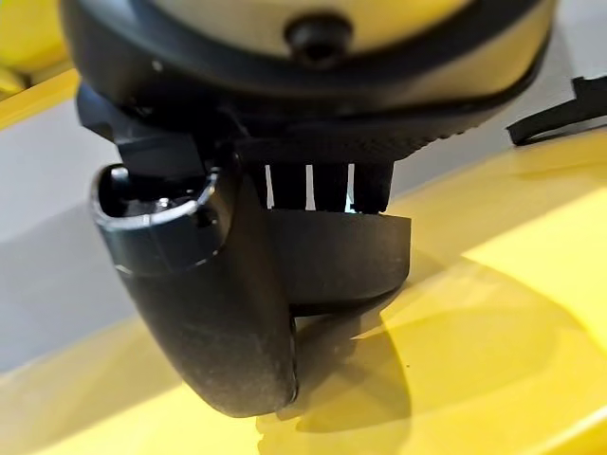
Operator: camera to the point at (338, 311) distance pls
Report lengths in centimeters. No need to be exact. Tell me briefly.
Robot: The point at (338, 311) sits about 12 cm away.
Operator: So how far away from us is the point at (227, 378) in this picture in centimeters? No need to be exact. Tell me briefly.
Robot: Estimated at 7 cm.
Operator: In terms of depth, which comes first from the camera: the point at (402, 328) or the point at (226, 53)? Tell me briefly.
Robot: Should be the point at (226, 53).
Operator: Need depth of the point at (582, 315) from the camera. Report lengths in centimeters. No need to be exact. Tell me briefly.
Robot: Maybe 8 cm.
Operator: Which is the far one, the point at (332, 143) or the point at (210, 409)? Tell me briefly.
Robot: The point at (210, 409) is deeper.
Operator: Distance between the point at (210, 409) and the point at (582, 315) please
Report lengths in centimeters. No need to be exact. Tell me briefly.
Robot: I get 12 cm.
